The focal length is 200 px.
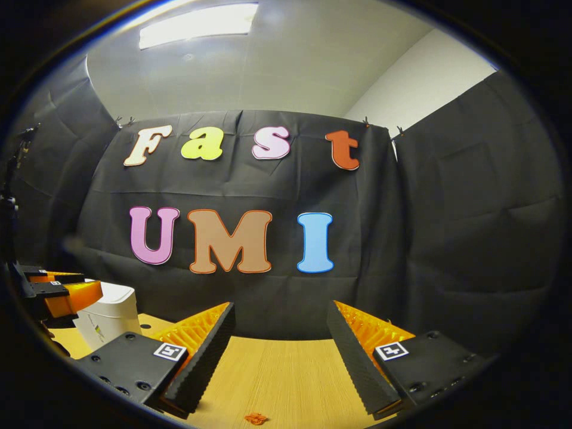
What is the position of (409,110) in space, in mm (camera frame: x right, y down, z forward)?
(975, -966, 1113)

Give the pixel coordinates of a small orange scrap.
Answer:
(256,419)

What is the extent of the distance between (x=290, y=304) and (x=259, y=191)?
574 millimetres

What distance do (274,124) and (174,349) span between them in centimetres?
119.2

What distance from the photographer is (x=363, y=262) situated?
0.82 meters

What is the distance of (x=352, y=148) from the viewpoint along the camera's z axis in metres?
1.07

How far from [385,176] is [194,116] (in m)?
1.18

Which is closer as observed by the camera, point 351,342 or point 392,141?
point 351,342

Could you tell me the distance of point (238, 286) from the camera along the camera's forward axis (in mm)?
745

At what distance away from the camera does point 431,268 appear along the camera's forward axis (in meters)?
0.71

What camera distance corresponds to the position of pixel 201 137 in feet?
3.08

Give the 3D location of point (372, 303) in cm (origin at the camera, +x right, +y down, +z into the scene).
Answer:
(41.3, 45.9, 76.4)

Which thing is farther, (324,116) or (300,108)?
(300,108)

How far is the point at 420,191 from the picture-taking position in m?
0.90

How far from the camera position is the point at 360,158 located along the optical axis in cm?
104.6

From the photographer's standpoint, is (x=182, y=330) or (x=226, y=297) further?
(x=226, y=297)

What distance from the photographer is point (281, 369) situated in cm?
44.8

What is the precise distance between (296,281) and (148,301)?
0.73 m
